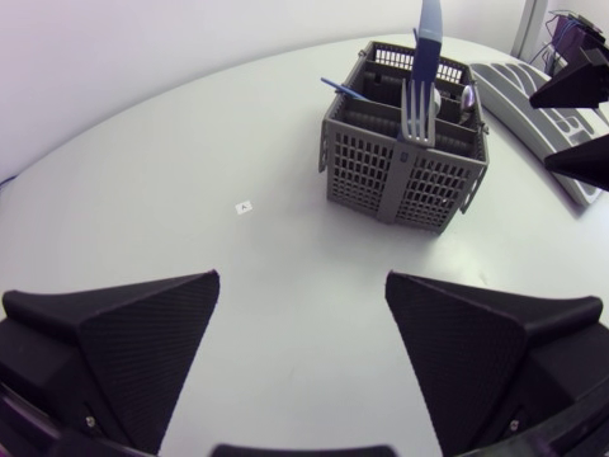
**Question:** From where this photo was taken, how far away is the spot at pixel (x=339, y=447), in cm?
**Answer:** 19.5 centimetres from the camera.

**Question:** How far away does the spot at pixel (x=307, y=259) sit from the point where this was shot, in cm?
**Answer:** The depth is 29.4 centimetres.

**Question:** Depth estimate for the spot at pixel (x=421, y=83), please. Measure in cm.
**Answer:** That's 17.0 centimetres.

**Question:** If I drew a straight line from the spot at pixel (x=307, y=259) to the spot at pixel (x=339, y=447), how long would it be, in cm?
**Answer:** Best guess: 18.9 centimetres.

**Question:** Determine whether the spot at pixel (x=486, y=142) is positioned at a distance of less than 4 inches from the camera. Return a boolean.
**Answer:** false

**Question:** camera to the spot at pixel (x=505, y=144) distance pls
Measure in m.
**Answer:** About 0.385 metres.

